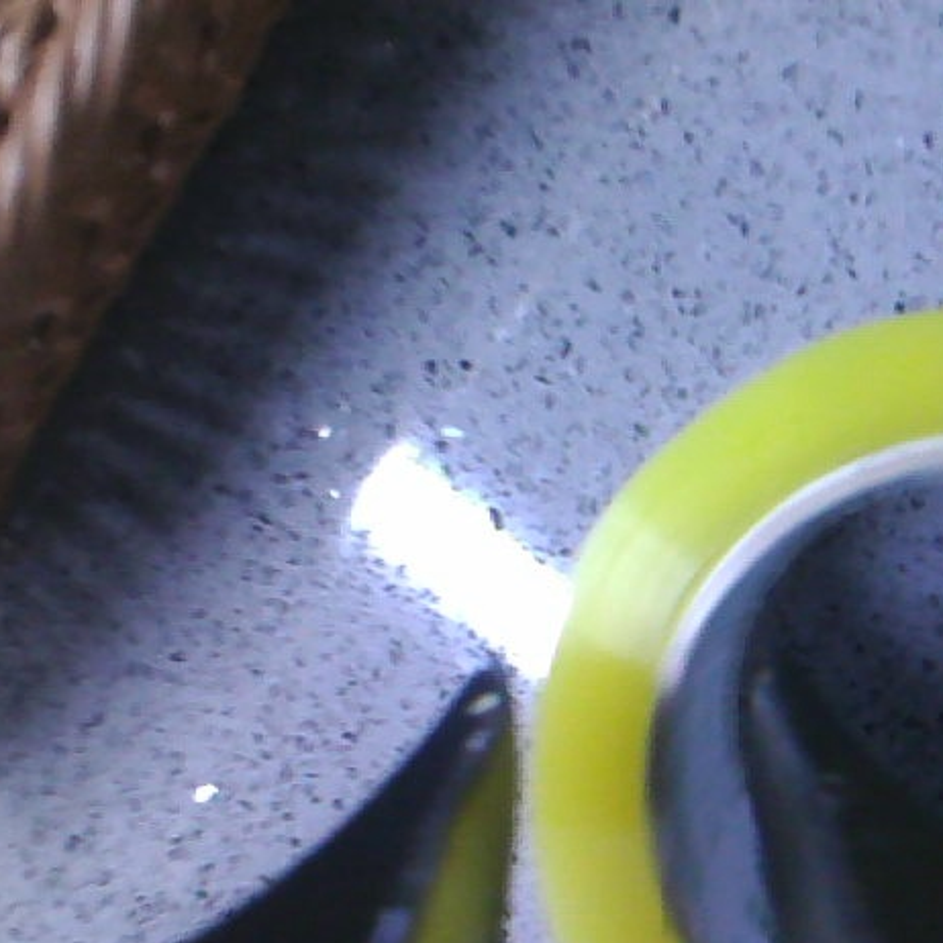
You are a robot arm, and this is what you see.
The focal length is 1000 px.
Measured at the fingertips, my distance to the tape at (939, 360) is 6.0 centimeters.
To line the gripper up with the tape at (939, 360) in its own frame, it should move 3.9 centimeters right and 4.0 centimeters up.
